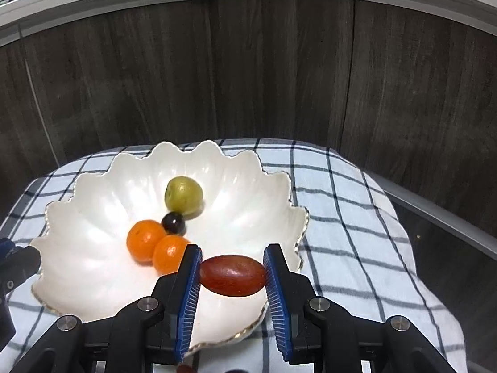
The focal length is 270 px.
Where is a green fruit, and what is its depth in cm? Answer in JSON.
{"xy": [182, 197], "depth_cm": 31.7}
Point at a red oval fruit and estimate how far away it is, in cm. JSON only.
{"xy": [234, 276], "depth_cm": 10.4}
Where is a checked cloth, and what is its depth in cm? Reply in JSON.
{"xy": [356, 249], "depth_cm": 28.2}
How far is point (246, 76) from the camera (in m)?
0.618
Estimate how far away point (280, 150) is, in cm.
46.0
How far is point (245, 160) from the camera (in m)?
0.340
